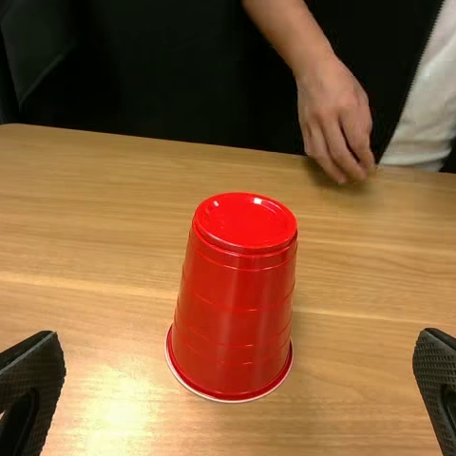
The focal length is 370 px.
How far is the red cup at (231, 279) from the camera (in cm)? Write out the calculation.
Physical span: about 13.5 cm
Opposite edges: (227, 401), (235, 193)
Span in pixels = sqrt((235 - 227)^2 + (401 - 193)^2) = 208 px
Depth = focal length * physical span / span in pixels = 370 * 13.5 / 208 = 24.0 cm
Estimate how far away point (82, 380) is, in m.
0.24
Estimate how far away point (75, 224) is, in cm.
39.0
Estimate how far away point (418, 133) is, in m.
0.61
